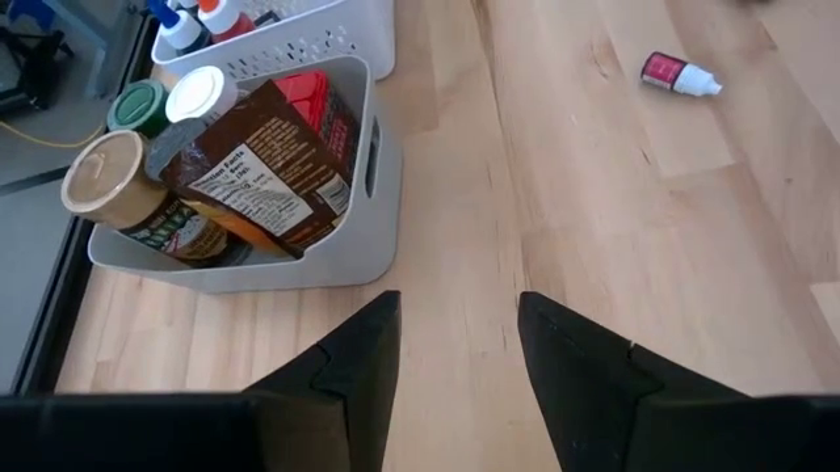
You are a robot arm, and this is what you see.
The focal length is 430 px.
After rotating this photo by 360 degrees, is the brown packet near (257, 168) to the right or left of the small red-labelled bottle near (670, 72)? Left.
The small red-labelled bottle near (670, 72) is not as close as the brown packet near (257, 168) to which side edge of the photo, left or right? Left.
If the photo were read like a map with north at the top, which of the small red-labelled bottle near (670, 72) or the brown packet near (257, 168) would be further north? The small red-labelled bottle.
Plotting raw top-origin pixel (x, y) centers on a standard y-up chart, which point sits nearer the chart's bottom, the brown packet near (257, 168) or the small red-labelled bottle near (670, 72)? The small red-labelled bottle.
